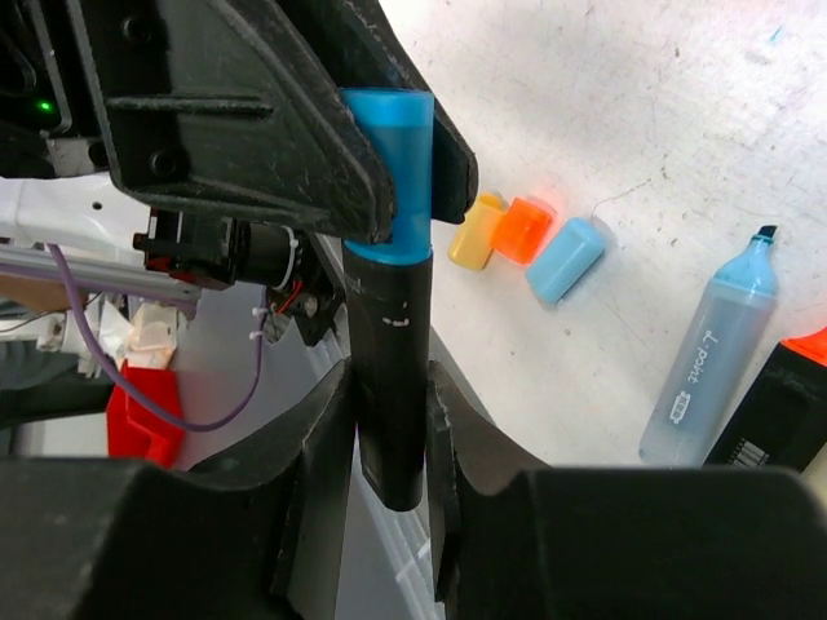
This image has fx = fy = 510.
1. Could you tell me the width of the blue cap located at 578,244?
About 0.9 in
2. How far away does the yellow marker sit from the point where this was shot?
About 11.9 in
3. Can you estimate how long the blue cap located at 578,244 is?
About 1.7 in
4. i need the depth for the orange cap located at 521,231
About 10.9 in
5. What's the depth to the blue cap located at 578,244?
About 9.5 in
